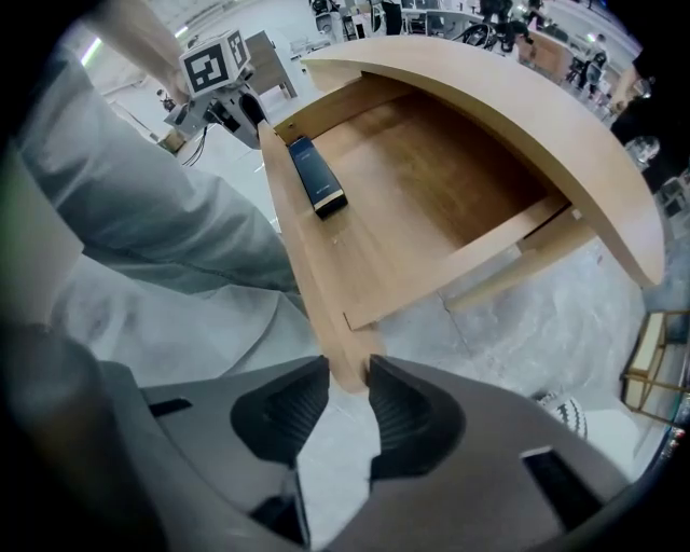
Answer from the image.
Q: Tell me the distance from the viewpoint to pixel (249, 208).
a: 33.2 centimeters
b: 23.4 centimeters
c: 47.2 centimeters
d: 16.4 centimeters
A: b
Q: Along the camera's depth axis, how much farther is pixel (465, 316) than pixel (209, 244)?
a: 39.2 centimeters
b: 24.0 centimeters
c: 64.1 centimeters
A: b
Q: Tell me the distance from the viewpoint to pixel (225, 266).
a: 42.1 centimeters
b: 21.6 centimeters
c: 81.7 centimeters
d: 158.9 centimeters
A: b
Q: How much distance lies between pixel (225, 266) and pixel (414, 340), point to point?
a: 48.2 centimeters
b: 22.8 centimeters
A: a
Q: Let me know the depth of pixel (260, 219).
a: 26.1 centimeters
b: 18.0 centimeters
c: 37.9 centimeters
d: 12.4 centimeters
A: a
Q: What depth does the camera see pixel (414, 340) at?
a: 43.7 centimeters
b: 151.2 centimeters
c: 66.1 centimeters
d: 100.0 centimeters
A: a
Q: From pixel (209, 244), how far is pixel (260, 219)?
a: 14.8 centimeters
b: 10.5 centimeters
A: b
